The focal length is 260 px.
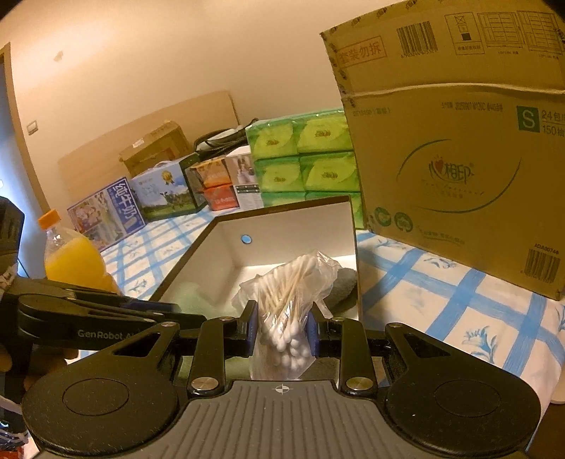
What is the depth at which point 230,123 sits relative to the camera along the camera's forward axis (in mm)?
1807

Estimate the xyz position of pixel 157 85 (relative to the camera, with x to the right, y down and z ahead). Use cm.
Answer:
(-87.2, -109.8, 145.0)

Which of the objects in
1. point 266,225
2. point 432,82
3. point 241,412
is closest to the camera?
point 241,412

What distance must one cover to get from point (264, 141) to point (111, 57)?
1.669 metres

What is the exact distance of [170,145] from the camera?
1.435m

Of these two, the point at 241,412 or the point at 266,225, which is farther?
the point at 266,225

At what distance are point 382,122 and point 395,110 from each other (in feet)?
0.117

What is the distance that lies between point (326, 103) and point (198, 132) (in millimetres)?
978

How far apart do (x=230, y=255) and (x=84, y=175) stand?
1.507 m

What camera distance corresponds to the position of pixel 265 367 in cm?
13.2

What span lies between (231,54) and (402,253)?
5.755 feet

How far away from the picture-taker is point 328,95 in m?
1.098

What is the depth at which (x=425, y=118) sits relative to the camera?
291 mm

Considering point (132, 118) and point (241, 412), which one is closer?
point (241, 412)

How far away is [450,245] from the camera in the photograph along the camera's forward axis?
358mm

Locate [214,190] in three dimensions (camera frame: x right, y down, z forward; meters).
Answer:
(-0.226, -0.172, 0.843)

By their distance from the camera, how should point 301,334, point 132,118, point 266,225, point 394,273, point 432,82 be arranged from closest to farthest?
point 301,334 < point 432,82 < point 394,273 < point 266,225 < point 132,118

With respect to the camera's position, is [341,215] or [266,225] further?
[266,225]

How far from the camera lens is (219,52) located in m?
1.522

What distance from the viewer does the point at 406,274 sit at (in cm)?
37.9

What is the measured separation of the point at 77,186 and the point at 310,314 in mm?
1840

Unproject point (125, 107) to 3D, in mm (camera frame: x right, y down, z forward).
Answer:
(-1063, -912, 1381)

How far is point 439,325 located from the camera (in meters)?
0.280
